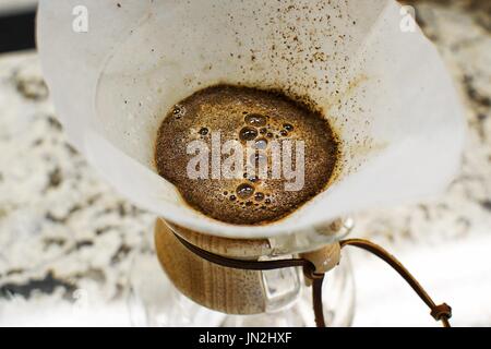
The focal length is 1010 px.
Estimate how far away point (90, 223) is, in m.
0.608
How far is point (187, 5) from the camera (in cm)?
46.3
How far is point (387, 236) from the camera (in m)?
0.607
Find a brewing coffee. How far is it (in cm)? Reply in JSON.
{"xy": [266, 153], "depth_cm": 47.2}
